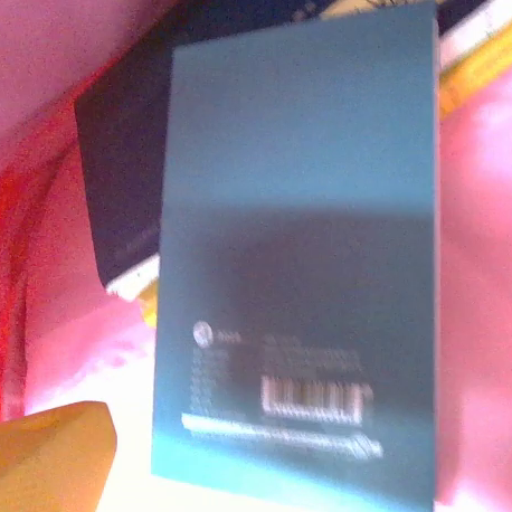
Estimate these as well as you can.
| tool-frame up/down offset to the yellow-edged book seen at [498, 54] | 68 mm up |
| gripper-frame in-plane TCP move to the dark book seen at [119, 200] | 84 mm left, 13 mm up |
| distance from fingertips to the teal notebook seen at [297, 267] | 49 mm |
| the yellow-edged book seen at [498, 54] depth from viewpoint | 145 mm |
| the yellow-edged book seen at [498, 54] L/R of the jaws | right |
